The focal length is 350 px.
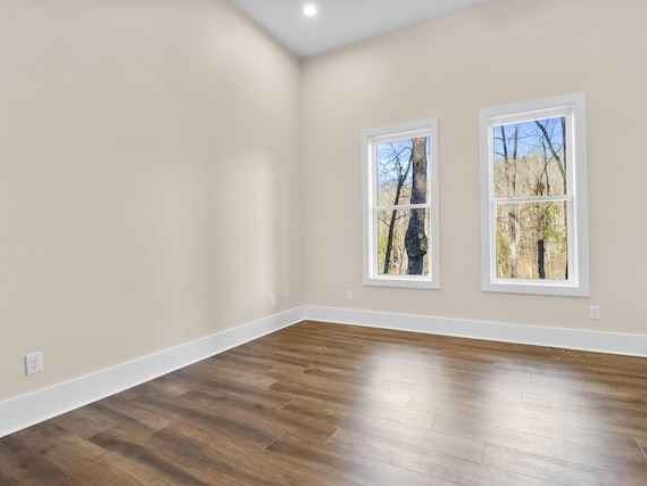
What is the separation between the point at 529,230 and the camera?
3352 mm

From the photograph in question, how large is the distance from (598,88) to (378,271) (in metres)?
2.66

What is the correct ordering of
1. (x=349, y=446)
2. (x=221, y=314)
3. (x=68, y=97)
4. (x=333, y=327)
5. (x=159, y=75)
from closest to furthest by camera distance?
(x=349, y=446)
(x=68, y=97)
(x=159, y=75)
(x=221, y=314)
(x=333, y=327)

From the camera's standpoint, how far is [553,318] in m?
3.14

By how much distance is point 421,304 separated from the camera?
372cm

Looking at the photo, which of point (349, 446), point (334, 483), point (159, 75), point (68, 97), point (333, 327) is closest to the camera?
point (334, 483)

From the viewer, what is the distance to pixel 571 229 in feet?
10.3

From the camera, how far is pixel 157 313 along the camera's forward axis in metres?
2.63

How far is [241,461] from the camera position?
1566 millimetres

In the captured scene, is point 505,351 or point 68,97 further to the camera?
point 505,351

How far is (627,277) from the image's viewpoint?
289 centimetres

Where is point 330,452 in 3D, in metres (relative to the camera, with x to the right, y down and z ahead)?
(0.03, 0.98, 1.62)

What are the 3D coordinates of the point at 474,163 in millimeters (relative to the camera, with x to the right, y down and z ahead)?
(1520, -799, 3458)

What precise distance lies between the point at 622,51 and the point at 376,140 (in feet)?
7.42

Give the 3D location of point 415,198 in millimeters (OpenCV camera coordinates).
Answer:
(1039, -499, 3884)

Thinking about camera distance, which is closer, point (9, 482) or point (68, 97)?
point (9, 482)

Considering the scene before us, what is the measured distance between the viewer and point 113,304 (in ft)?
7.70

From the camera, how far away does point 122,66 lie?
2.41 meters

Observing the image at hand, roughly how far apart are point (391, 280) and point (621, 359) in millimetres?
2046

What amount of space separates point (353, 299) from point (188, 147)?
2.42 meters

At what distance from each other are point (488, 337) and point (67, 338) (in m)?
3.44

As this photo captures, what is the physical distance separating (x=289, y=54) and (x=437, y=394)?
4.03 m

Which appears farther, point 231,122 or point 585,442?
point 231,122
